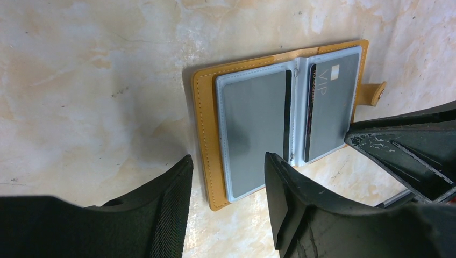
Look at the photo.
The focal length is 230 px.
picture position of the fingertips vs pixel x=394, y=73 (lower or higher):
lower
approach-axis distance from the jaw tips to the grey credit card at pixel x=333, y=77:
6.5 cm
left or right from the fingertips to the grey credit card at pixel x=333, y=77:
right
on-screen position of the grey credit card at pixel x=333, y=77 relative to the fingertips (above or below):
above
